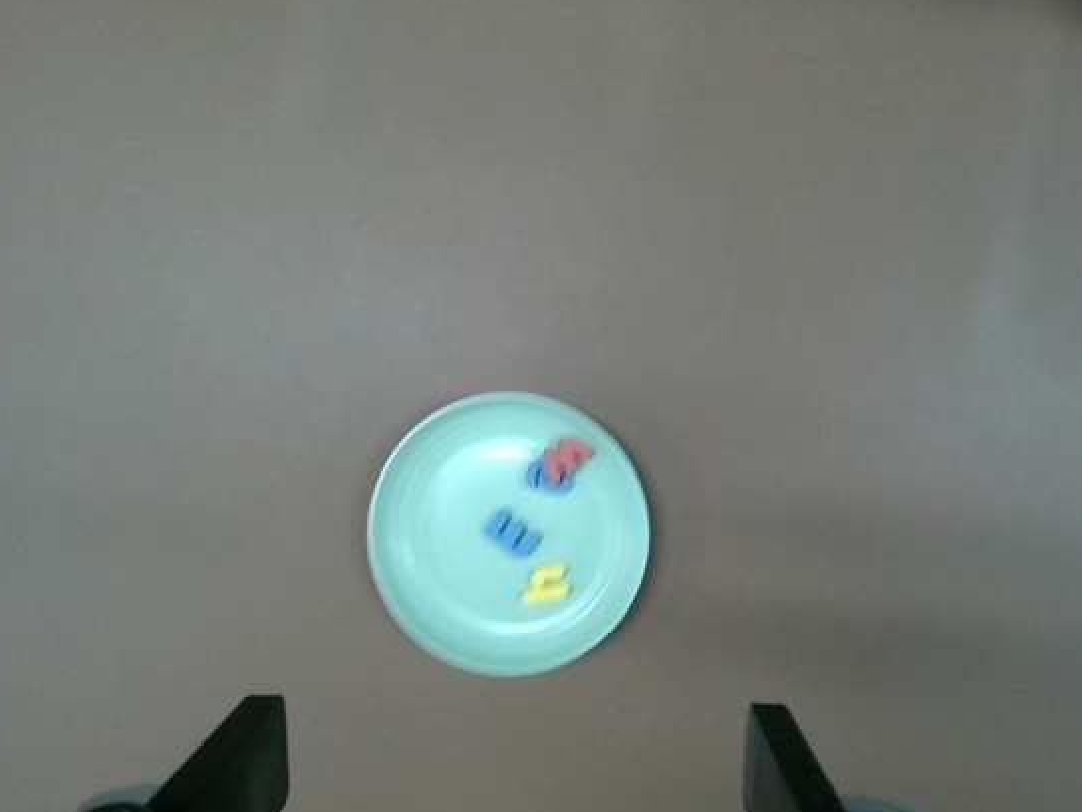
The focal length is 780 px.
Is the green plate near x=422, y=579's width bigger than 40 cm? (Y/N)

N

